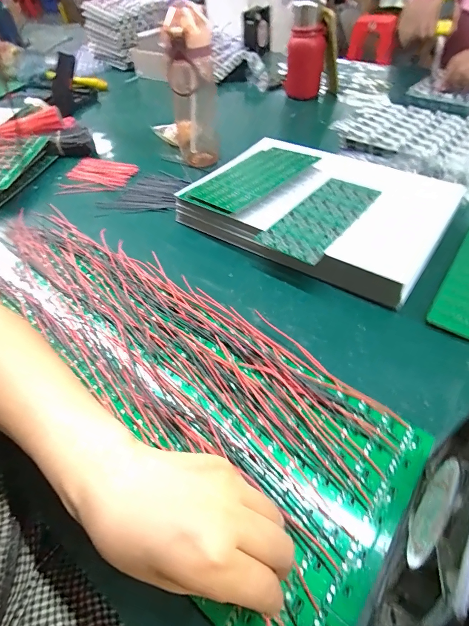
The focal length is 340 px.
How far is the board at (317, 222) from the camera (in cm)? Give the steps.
Endpoints: (256, 238), (380, 193)
Real span ≈ 16.9 cm
Apparent span = √((380 - 256)² + (238 - 193)²) = 132 px
Depth = focal length × real span / apparent span = 340 × 16.9 / 132 = 43.5 cm
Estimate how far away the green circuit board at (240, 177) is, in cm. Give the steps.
Endpoints: (179, 197), (317, 157)
Real span ≈ 21.1 cm
Apparent span = √((317 - 179)² + (197 - 157)²) = 144 px
Depth = focal length × real span / apparent span = 340 × 21.1 / 144 = 49.8 cm
